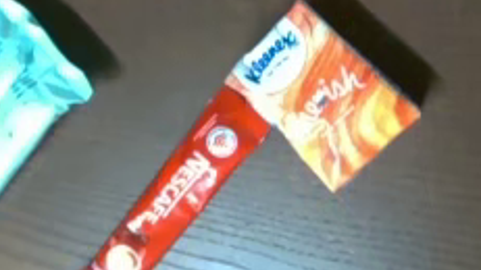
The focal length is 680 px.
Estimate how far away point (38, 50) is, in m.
0.353
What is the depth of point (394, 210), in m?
0.317
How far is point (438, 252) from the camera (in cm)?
31.2
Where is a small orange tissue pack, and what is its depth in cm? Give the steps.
Pixel: (309, 82)
Edges: (265, 39), (377, 151)
Size in pixels = sqrt((377 - 265)^2 + (151 - 39)^2) = 158 px
Physical size ≈ 6.8 cm
Distance = focal length * physical size / size in pixels = 680 * 6.8 / 158 = 29.3 cm
